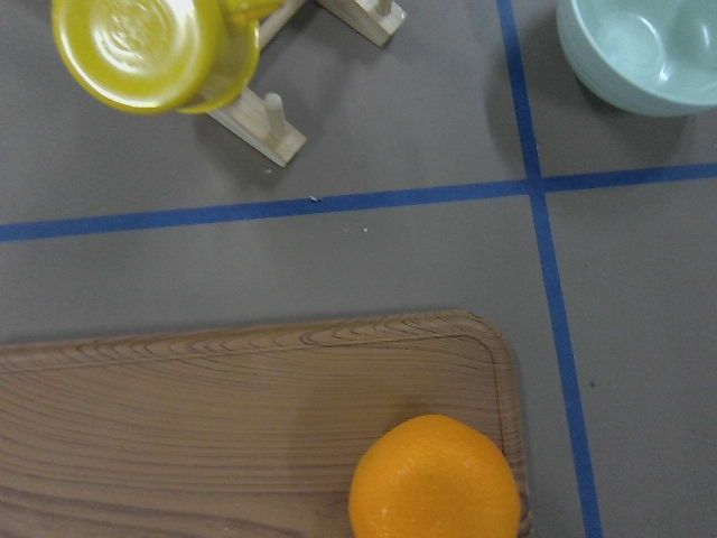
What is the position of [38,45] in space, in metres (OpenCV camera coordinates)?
(-0.190, -0.134, 0.307)

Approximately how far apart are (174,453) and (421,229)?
18.2 cm

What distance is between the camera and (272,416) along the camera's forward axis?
27.2cm

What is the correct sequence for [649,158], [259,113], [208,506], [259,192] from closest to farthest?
[208,506] → [259,113] → [259,192] → [649,158]

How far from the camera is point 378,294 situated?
302mm

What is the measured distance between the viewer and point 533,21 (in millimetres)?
337

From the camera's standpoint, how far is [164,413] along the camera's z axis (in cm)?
26.7

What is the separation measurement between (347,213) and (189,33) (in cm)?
13.3

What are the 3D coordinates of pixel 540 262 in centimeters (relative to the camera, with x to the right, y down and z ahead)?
(10.9, -0.5, 31.3)

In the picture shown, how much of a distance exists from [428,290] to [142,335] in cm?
16.0

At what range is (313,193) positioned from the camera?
30.7cm

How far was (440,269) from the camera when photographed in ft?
1.007

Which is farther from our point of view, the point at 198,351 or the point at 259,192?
the point at 259,192

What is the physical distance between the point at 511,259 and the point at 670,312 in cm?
10.3

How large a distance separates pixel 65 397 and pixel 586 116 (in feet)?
1.126

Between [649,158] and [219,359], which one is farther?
[649,158]

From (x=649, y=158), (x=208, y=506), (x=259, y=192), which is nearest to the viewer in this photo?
(x=208, y=506)

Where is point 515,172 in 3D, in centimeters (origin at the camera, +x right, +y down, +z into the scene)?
(9.7, -6.1, 32.0)

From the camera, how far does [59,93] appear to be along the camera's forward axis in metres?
0.303

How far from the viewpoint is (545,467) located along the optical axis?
294mm

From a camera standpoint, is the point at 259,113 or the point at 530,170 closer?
the point at 259,113

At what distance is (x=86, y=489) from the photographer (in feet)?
0.847

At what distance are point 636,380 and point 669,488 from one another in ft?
0.208
